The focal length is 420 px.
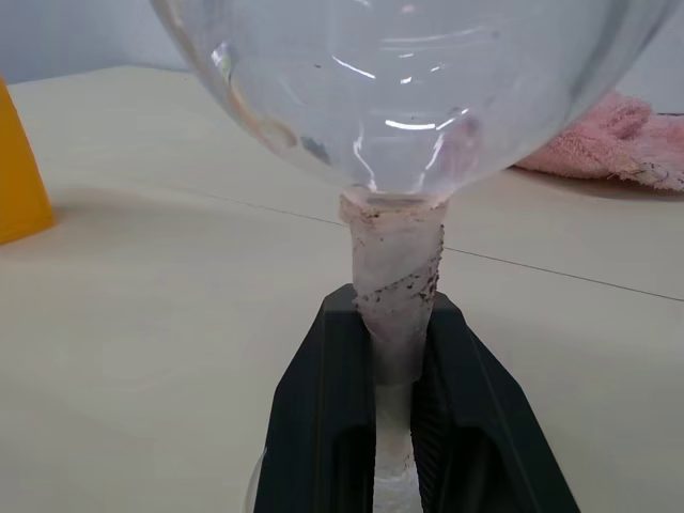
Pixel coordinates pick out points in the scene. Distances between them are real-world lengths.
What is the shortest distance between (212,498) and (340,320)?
75 mm

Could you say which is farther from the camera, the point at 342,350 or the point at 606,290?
the point at 606,290

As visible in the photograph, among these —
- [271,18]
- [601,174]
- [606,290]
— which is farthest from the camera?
[601,174]

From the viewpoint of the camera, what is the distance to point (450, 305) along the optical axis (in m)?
0.080

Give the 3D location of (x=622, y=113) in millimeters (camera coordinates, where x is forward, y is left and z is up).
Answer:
(291, -195, 101)

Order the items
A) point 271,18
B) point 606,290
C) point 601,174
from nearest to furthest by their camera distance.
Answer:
1. point 271,18
2. point 606,290
3. point 601,174

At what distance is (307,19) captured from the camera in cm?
6.0

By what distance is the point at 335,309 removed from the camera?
0.074 metres

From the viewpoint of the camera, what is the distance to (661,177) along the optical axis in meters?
0.255

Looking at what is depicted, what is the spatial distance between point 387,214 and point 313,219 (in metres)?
0.191

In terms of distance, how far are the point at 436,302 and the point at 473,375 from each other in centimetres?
1.7

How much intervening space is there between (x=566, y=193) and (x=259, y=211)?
0.206m

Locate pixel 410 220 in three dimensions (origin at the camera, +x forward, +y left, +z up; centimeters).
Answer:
(6.1, -1.0, 0.6)

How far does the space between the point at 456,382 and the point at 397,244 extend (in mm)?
23

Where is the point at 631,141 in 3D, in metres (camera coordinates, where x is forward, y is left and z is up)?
(0.276, -0.191, 0.078)

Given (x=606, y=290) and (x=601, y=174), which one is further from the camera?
(x=601, y=174)

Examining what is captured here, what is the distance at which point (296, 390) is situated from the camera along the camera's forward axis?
6.1 cm

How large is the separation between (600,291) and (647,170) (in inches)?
4.41

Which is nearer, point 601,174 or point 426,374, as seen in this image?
point 426,374

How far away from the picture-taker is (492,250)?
0.740 feet

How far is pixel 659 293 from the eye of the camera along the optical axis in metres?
0.197

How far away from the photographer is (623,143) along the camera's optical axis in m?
0.269

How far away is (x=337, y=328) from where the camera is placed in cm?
7.0
